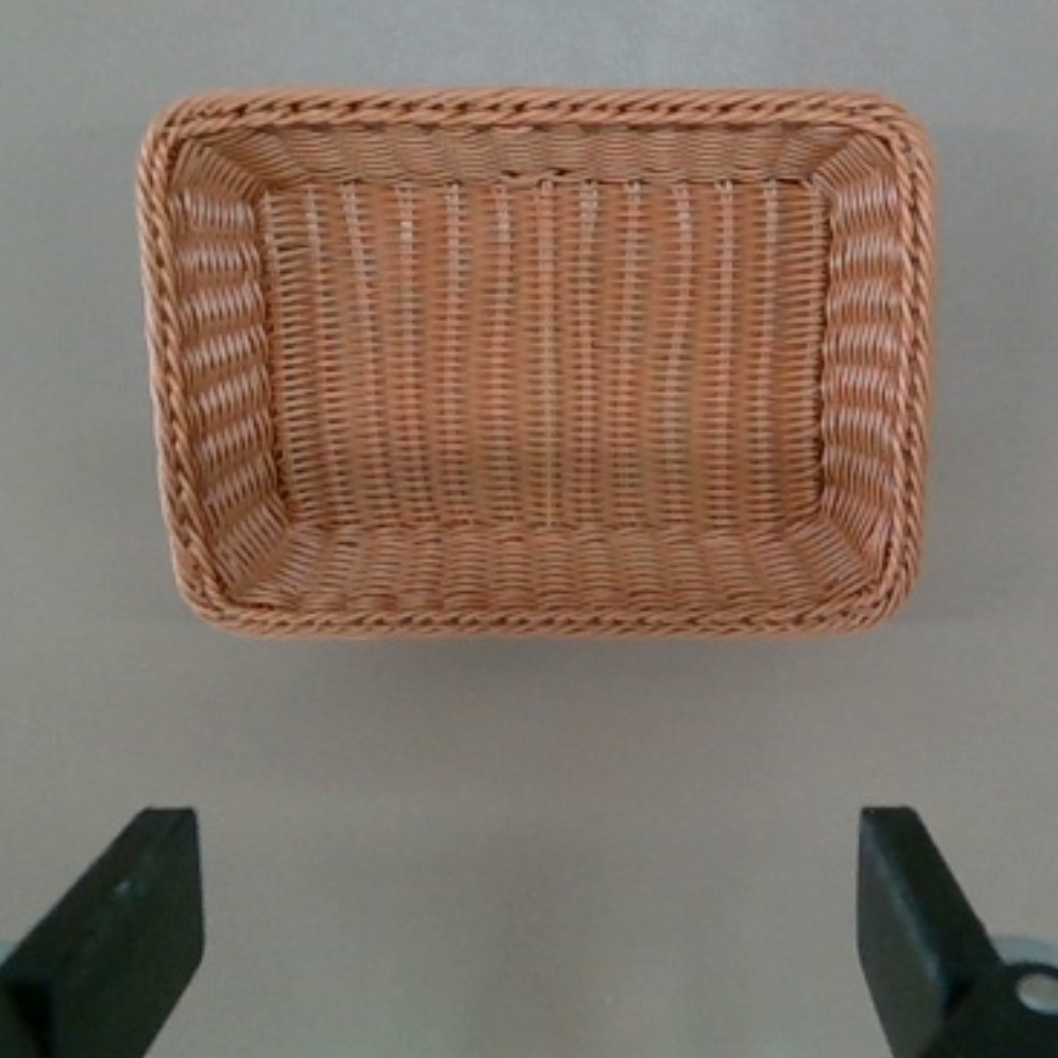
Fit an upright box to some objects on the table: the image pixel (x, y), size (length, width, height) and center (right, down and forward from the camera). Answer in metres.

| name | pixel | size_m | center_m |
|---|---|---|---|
| brown wicker basket | [503, 361] | [0.335, 0.240, 0.061] | [0.007, -0.075, 0.513] |

